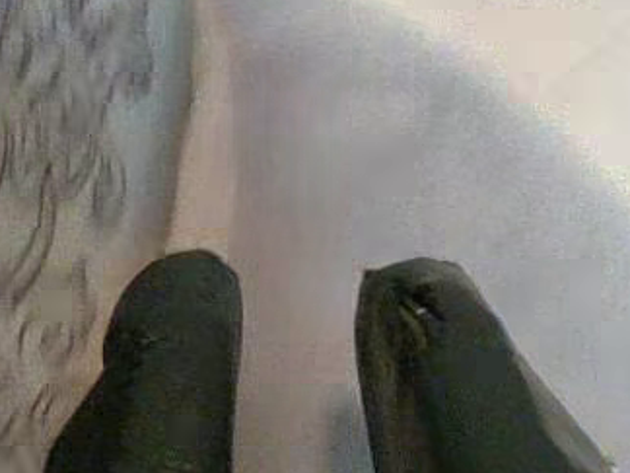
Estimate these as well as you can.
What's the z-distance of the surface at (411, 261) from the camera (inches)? 3.6 in
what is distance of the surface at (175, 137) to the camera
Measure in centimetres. 15.1 cm
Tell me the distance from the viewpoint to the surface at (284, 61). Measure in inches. 6.7 in
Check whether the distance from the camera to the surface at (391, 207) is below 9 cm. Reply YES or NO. NO
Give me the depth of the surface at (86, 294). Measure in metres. 0.119 m
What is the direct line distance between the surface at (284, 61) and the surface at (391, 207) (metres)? 0.040 m
